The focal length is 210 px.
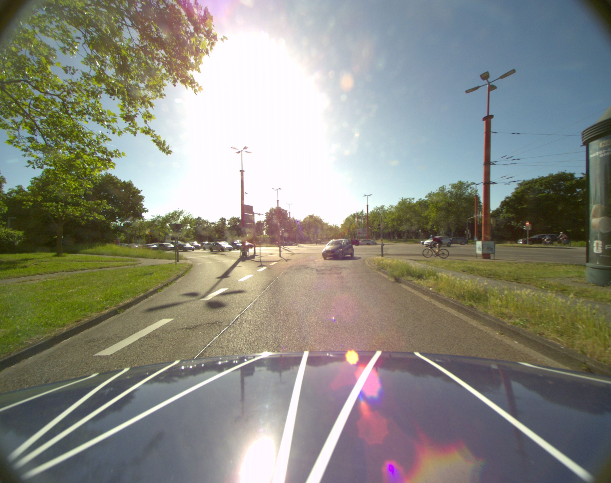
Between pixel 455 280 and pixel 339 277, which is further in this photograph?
pixel 339 277

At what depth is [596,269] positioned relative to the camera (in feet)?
19.2

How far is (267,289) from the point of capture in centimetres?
761

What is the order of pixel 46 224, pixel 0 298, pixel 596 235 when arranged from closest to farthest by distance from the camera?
pixel 596 235 → pixel 0 298 → pixel 46 224

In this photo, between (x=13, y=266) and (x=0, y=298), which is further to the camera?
(x=13, y=266)

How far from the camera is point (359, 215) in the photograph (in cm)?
6942

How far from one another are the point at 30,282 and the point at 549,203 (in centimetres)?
6742

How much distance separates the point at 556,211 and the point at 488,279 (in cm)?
5578

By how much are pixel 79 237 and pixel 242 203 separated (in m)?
21.6

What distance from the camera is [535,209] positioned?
41.6 m

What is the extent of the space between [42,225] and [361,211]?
6615cm

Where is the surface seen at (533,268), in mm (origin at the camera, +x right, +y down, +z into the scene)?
(11410, 1219, 10778)

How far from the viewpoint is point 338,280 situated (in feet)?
28.6

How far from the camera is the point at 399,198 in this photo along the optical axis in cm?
6645

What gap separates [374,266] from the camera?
11508mm

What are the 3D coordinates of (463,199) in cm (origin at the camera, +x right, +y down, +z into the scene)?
(4387, -1225, 5987)

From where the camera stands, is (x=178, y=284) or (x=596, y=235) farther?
(x=178, y=284)

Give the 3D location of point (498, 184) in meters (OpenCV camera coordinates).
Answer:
(13.45, -4.16, 15.03)

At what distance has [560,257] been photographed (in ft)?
54.3

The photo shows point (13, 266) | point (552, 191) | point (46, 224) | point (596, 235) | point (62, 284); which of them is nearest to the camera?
point (596, 235)

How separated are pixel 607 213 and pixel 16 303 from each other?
52.4 ft

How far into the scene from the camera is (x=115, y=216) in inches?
1245

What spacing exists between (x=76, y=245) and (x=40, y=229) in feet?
19.2
